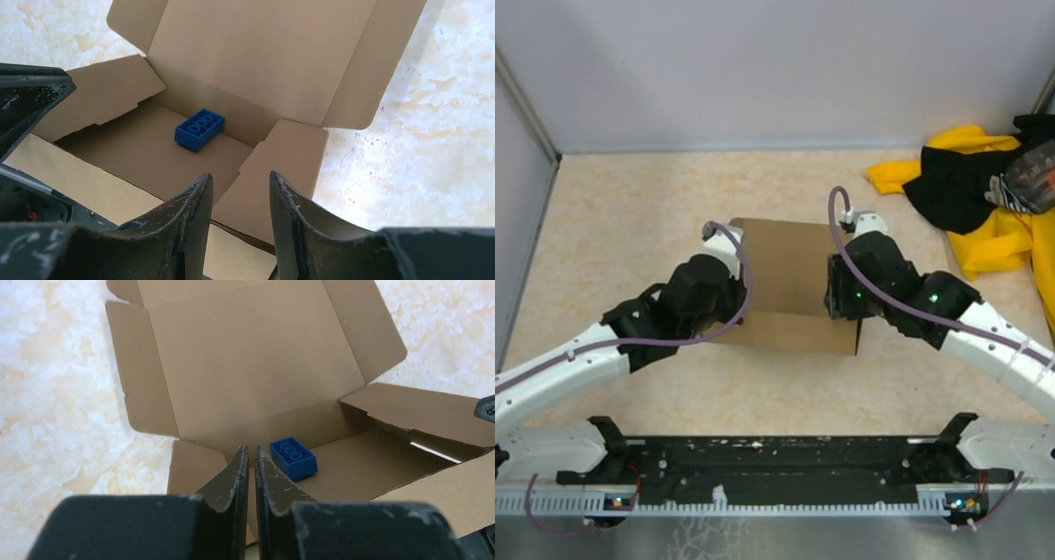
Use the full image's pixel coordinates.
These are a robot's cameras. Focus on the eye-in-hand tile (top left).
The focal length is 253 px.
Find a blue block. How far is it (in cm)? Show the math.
Location: (199, 130)
Endpoints: (189, 118), (210, 140)
Apparent span = sqrt((210 - 189)**2 + (140 - 118)**2) = 30 px
True span ~ 3.7 cm
Distance from the camera = focal length * true span / apparent span = 253 * 3.7 / 30 = 31.2 cm
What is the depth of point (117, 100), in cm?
27.8
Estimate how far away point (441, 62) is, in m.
0.277
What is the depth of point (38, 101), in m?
0.173
